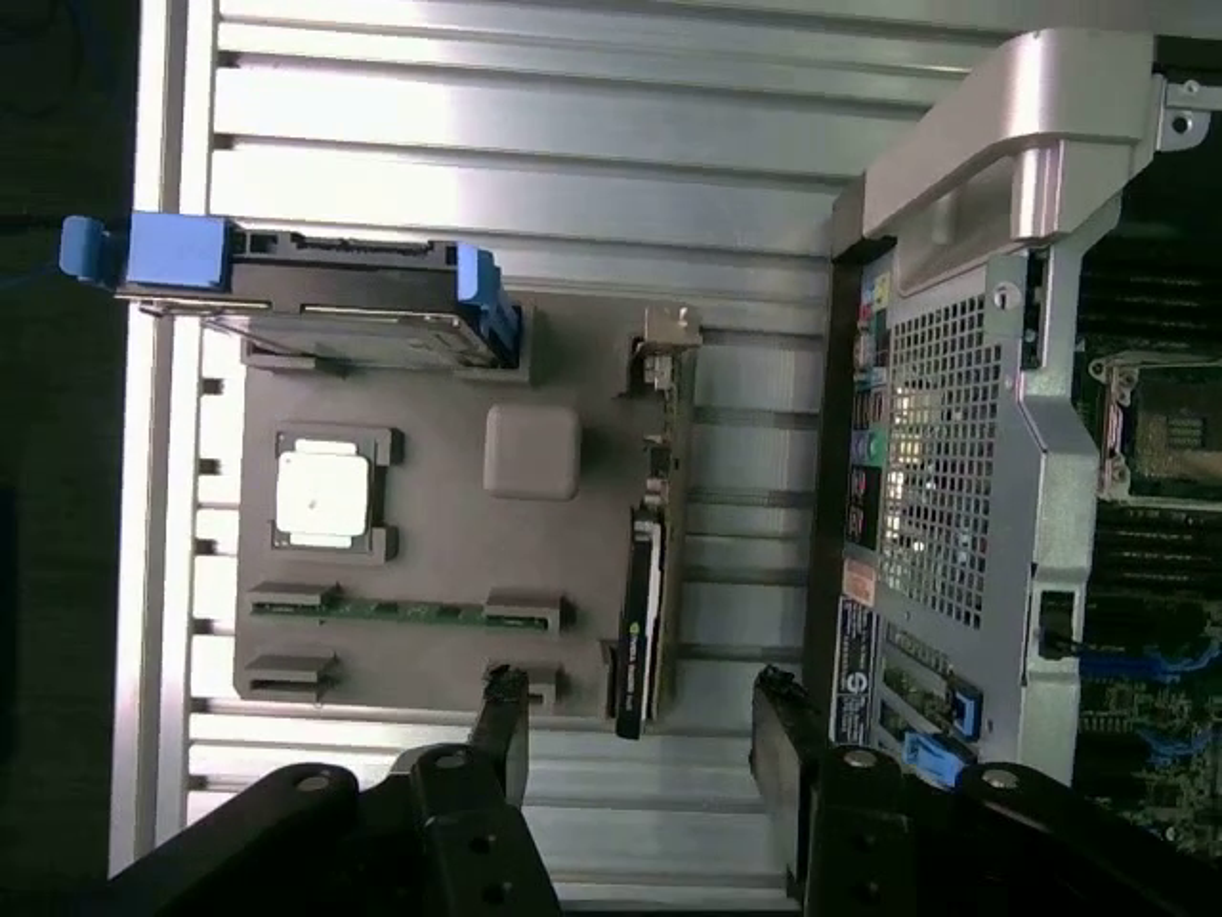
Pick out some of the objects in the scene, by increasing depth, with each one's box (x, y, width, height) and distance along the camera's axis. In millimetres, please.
gray plastic square block: [483, 403, 97, 98], 229 mm
silver computer case: [832, 29, 390, 752], 284 mm
green RAM stick: [252, 596, 296, 34], 348 mm
gray mounting board: [235, 296, 428, 420], 369 mm

